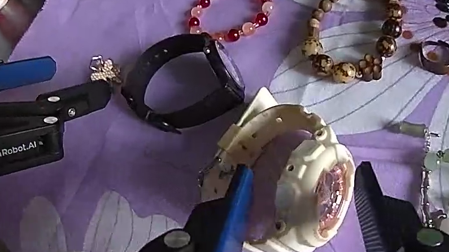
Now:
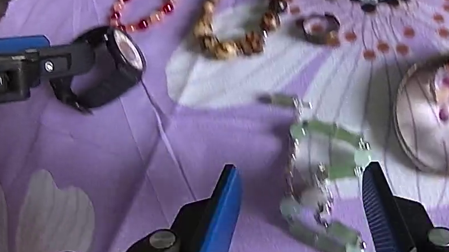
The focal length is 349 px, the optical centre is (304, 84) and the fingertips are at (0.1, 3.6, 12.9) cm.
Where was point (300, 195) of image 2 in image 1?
[439, 224]
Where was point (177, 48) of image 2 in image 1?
[280, 66]
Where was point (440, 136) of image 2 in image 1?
out of view
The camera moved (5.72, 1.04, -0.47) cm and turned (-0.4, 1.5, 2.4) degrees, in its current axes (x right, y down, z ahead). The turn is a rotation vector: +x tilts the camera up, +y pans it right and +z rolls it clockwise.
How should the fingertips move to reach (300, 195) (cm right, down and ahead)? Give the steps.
Same point in image 1: (439, 224)
Lens distortion: too large to triangulate
Depth ≈ 14.0 cm
Right of the camera ≈ -0.2 cm
Down from the camera ≈ 4.6 cm
From the fingertips = (right, down, depth) − fingertips = (-0.2, 4.6, 14.0) − (0.1, 3.6, 12.9) = (-0.3, 1.0, 1.1) cm
Between the fingers? maybe
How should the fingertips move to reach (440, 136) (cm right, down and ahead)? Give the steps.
Same point in image 1: out of view, so can't triangulate
Depth ≈ 13.5 cm
Right of the camera ≈ 5.6 cm
Down from the camera ≈ 2.1 cm
From the fingertips = (right, down, depth) − fingertips = (5.6, 2.1, 13.5) − (0.1, 3.6, 12.9) = (5.5, -1.5, 0.6) cm
Between the fingers? no
